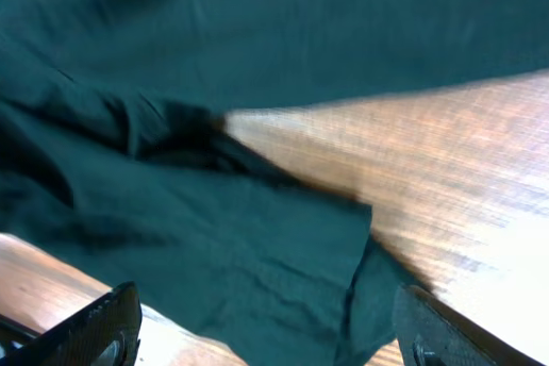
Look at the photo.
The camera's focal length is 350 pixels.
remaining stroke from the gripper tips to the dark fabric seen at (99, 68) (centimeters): 17
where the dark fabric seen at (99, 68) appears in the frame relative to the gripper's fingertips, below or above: above
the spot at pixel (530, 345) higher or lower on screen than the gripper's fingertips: lower
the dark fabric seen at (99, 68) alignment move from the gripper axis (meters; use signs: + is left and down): (0.12, -0.04)
